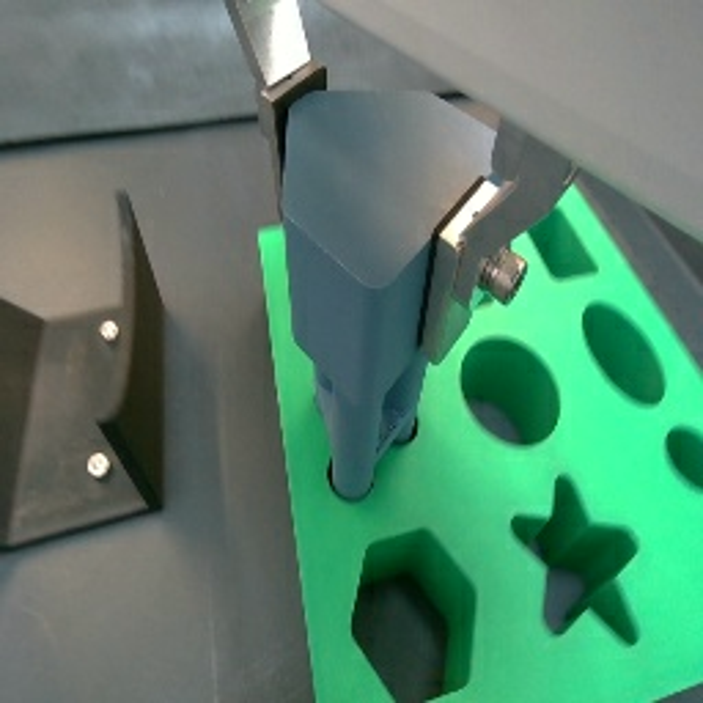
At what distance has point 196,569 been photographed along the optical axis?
0.745 feet

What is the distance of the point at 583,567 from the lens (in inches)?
8.62

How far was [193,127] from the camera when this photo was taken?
16.48 inches

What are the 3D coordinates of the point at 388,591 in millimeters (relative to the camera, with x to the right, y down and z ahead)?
(24, 95, 224)

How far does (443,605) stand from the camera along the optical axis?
210 millimetres

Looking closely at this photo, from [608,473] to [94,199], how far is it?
402mm

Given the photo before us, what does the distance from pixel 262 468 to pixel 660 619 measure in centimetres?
19.9

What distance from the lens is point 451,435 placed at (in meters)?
0.213

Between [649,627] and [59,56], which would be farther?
[59,56]

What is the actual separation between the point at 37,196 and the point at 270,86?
1.053 ft

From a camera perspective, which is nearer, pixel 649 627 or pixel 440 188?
pixel 440 188

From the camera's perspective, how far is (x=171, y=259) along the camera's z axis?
334 mm

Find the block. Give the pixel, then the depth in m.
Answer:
(578,416), 0.221 m

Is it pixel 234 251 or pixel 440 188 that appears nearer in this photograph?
pixel 440 188

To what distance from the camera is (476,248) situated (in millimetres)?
114

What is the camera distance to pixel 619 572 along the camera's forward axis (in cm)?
18.5

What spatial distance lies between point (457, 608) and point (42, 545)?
218mm

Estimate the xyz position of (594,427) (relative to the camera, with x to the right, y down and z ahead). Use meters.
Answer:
(0.129, 0.029, 0.218)
